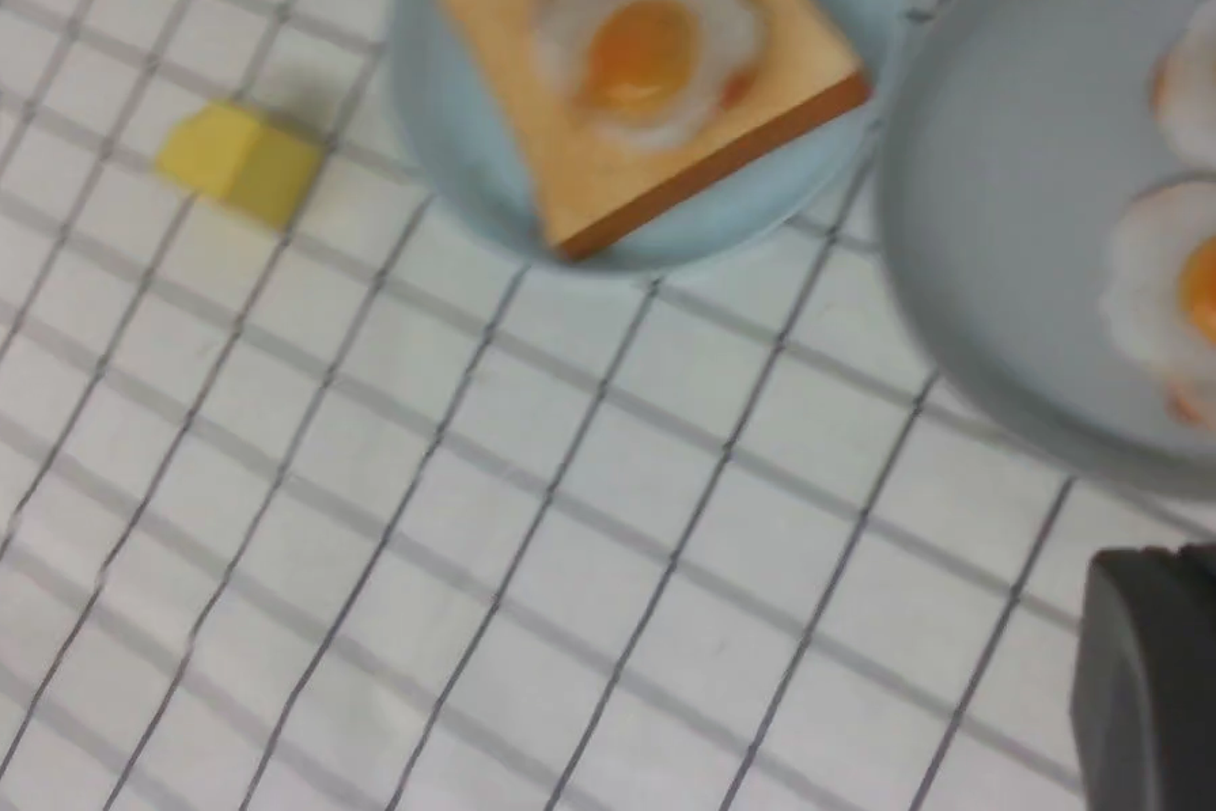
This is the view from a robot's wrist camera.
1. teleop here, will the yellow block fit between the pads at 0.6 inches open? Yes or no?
no
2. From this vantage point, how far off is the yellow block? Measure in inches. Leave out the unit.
17.1
